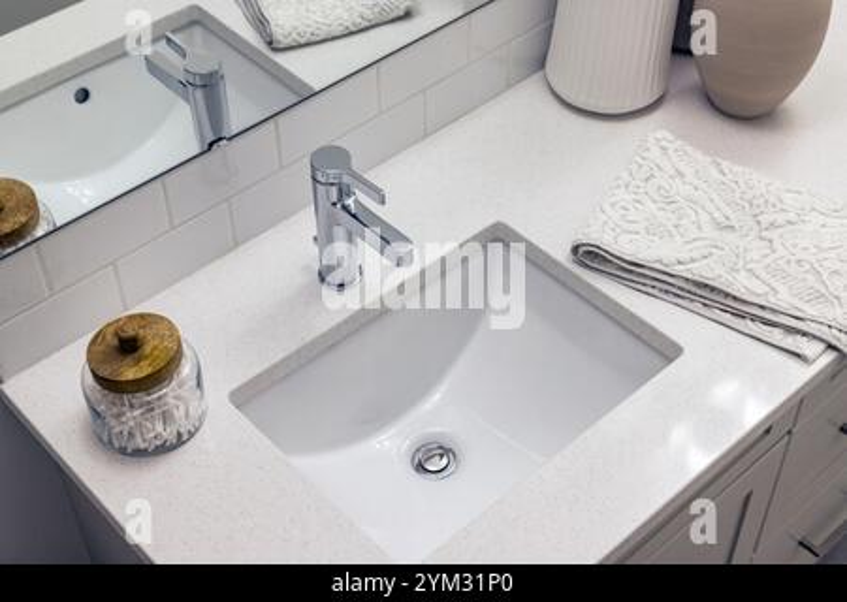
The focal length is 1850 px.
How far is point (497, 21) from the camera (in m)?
1.882
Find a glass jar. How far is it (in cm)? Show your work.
Location: (143, 386)
Edges: (128, 316), (157, 454)
Apparent span = sqrt((157 - 128)**2 + (454 - 316)**2) = 141 px
True span ~ 11.9 cm
Distance from the camera = focal length * true span / apparent span = 1850 * 11.9 / 141 = 156.1 cm
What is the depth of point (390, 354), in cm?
179.0
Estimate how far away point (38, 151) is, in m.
1.605
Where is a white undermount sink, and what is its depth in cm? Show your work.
Location: (452, 403)
Edges: (290, 459), (655, 332)
Apparent span = sqrt((655 - 290)**2 + (459 - 332)**2) = 386 px
True span ~ 37.4 cm
Distance from the camera = focal length * true span / apparent span = 1850 * 37.4 / 386 = 179.2 cm
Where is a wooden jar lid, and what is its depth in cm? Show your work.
Location: (136, 354)
Edges: (89, 367), (181, 339)
Apparent span = sqrt((181 - 89)**2 + (367 - 339)**2) = 96 px
True span ~ 8.1 cm
Distance from the camera = focal length * true span / apparent span = 1850 * 8.1 / 96 = 156.1 cm
